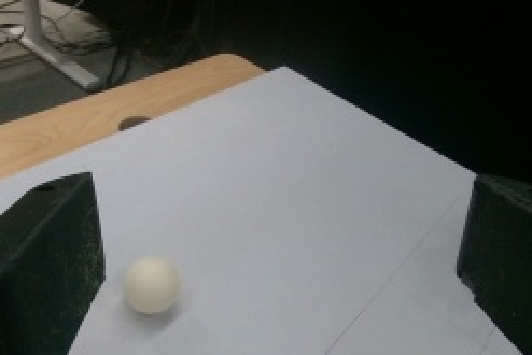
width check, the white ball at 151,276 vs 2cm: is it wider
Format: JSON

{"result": true}

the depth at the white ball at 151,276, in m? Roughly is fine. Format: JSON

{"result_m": 0.32}

